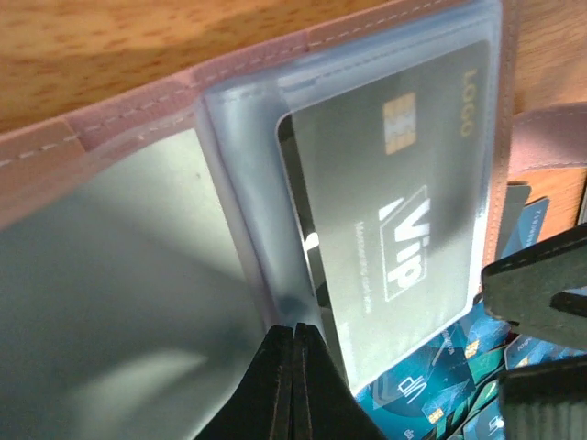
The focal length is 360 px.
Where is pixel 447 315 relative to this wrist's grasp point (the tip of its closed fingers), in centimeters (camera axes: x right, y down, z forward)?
(5.1, -0.2, 2.2)

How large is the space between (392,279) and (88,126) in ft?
0.252

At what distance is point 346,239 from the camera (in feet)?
0.268

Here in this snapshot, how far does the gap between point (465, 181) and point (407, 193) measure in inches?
0.80

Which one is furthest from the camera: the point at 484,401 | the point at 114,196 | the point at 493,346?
the point at 484,401

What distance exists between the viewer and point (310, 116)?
6.5cm

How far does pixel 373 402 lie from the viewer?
15.0cm

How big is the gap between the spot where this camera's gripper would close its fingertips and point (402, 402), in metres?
0.097

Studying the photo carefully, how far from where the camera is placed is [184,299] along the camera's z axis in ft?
0.256

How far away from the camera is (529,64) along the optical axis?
0.332 ft

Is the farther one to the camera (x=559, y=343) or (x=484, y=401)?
(x=484, y=401)

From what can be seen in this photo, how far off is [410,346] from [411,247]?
41mm

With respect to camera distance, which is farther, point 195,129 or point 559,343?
point 559,343

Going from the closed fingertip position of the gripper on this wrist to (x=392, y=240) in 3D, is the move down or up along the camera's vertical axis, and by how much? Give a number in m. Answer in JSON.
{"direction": "up", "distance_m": 0.028}

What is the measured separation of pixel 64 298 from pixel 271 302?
0.043m

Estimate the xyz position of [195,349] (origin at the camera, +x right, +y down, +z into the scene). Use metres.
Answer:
(-0.023, 0.032, 0.086)

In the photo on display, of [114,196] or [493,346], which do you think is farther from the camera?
[493,346]

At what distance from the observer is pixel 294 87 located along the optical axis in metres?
0.062

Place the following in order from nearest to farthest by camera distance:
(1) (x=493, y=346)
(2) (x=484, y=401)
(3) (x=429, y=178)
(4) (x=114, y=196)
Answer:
(4) (x=114, y=196) → (3) (x=429, y=178) → (1) (x=493, y=346) → (2) (x=484, y=401)

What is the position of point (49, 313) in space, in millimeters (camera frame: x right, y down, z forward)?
(-45, 18, 66)

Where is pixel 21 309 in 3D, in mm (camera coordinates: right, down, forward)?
(-48, 16, 63)

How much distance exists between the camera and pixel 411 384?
0.513ft

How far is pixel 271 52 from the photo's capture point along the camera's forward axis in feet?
0.213

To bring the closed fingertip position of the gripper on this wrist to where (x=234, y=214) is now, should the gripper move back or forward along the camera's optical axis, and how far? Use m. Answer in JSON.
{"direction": "back", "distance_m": 0.021}

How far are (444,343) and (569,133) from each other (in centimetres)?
9.5

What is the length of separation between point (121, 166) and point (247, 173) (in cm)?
2.2

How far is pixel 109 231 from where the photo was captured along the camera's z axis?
0.065 m
